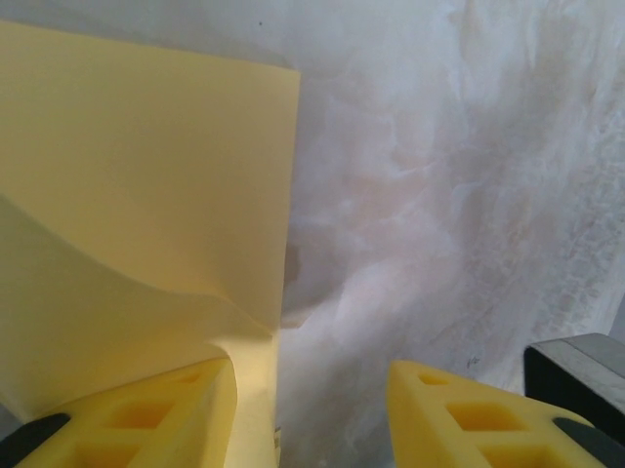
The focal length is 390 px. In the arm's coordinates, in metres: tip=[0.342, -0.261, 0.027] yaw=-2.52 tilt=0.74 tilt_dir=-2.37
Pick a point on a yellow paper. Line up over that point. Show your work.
Yellow paper: at (146, 155)
Where the gripper would land: (277, 353)
Gap right in the image ≈ -0.028 m
Gap up in the image ≈ 0.055 m
Image right, in the arm's axes = (cos(yaw), sin(yaw)) = (cos(-2.52), sin(-2.52)) = (-0.813, -0.582)
Image up, in the arm's axes = (-sin(yaw), cos(yaw)) = (0.582, -0.813)
Move = gap right · image right + gap up · image up = -0.028 · (-0.813, -0.582) + 0.055 · (0.582, -0.813) = (0.055, -0.028) m
Target = tip + move = (0.342, -0.261) + (0.055, -0.028) = (0.397, -0.289) m
Length of the move = √(0.055² + (-0.028)²) = 0.062 m
Lined up before moving (within 0.02 m)? 0.062 ≥ 0.02, so no
